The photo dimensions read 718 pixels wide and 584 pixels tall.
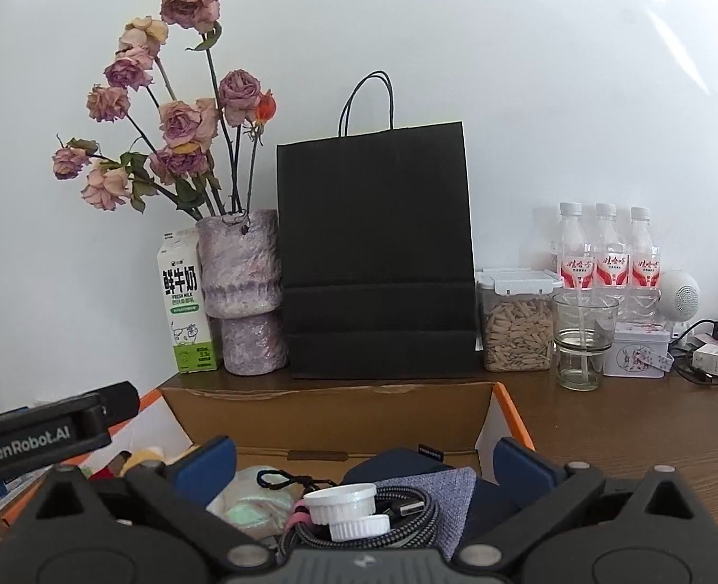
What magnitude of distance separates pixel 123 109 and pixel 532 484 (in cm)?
63.7

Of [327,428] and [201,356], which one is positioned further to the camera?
[201,356]

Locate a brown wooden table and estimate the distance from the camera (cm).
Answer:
(632, 441), 29.6 cm

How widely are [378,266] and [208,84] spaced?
1.526ft

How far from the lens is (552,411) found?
38.2 cm

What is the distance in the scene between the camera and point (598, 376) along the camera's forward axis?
1.366ft

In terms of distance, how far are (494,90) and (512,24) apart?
0.13 metres

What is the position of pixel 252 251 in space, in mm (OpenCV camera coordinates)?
(-147, -58, 535)

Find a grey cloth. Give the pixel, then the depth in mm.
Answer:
[445,488], 204 mm

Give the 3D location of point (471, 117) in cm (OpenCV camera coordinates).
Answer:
(16.6, -26.8, 54.0)

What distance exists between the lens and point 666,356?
1.334 ft

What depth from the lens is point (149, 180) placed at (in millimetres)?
506

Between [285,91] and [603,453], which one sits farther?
[285,91]

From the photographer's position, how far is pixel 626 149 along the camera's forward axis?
1.620 ft

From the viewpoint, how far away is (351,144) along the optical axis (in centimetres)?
49.6

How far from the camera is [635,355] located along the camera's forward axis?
1.383 ft

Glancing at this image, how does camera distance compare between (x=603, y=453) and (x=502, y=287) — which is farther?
(x=502, y=287)

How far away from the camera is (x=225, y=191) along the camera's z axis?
543 mm

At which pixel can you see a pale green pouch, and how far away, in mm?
(243, 504), 205 mm

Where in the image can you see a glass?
(584, 345)

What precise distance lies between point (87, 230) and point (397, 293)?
2.292 ft
